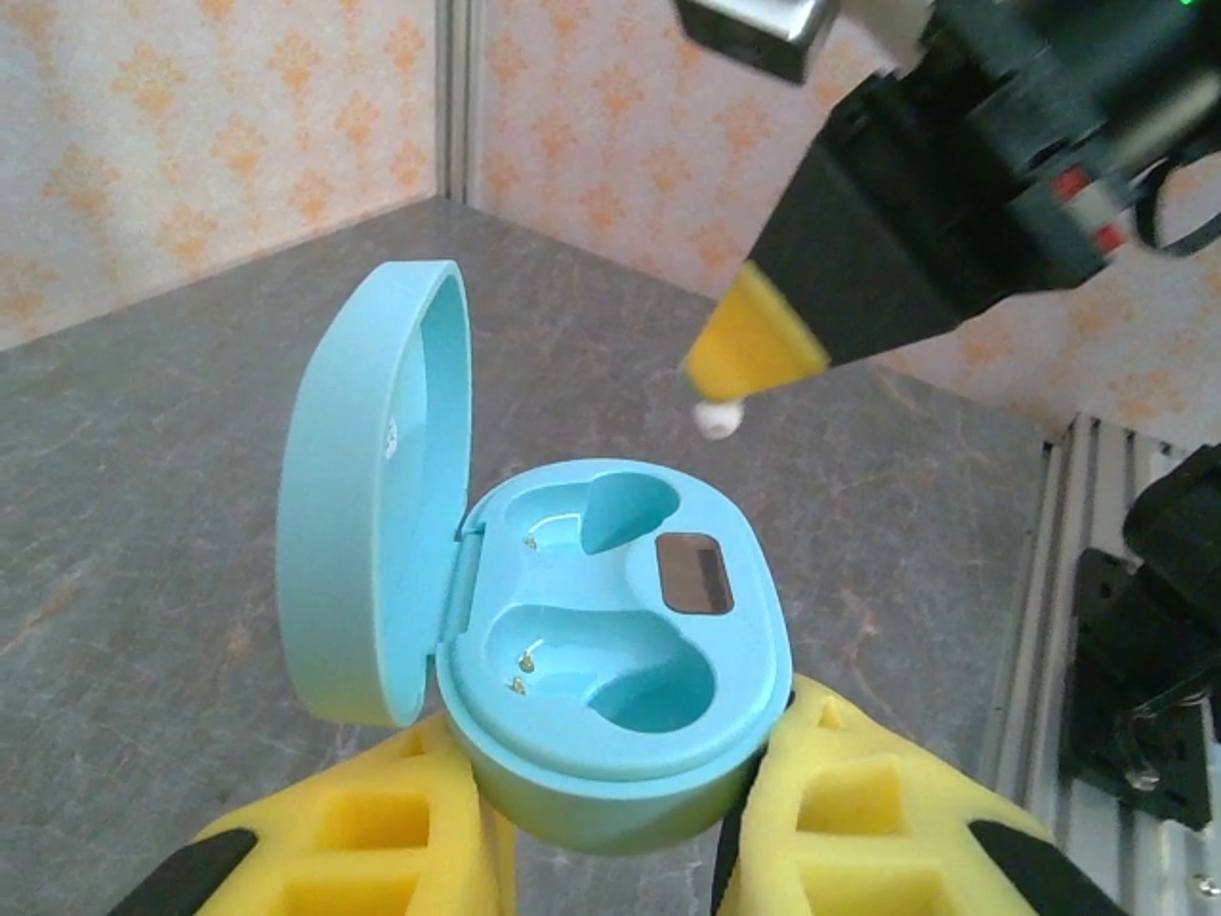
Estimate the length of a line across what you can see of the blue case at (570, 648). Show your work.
Physical size: about 5.6 cm
Edge pixels: (294, 412), (738, 791)
Size in pixels = sqrt((738 - 294)^2 + (791 - 412)^2) = 584 px
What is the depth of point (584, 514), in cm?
11.1
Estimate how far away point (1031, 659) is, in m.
0.452
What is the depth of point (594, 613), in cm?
8.7
